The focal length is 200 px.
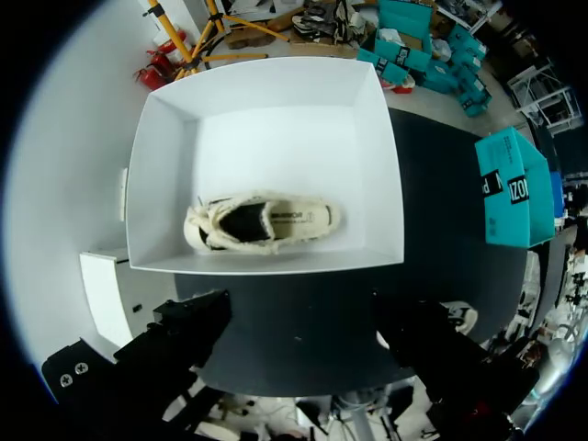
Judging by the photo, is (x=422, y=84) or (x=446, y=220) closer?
(x=446, y=220)

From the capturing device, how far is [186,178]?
33.7 centimetres

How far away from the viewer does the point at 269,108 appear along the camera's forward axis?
0.34 m

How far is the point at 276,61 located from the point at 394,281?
44.2 centimetres

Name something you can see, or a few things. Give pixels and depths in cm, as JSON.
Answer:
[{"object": "shoebox", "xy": [276, 102], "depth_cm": 32.2}]

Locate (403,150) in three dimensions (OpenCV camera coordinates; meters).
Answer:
(0.219, -0.158, 0.344)

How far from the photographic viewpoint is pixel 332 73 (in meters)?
0.24

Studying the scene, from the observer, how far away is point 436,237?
34.5cm

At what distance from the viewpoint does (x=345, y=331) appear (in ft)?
1.13

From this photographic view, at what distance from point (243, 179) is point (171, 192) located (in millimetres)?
151

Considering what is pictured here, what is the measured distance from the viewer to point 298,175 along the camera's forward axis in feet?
1.11

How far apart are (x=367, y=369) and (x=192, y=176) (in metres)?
0.57

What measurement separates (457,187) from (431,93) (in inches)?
58.83

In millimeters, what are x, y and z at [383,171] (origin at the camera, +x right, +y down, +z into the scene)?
(114, -74, 240)

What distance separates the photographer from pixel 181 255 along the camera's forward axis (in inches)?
12.70

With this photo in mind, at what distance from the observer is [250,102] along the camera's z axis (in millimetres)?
312

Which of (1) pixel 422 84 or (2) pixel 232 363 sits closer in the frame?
(2) pixel 232 363

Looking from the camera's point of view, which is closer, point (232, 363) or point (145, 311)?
point (232, 363)
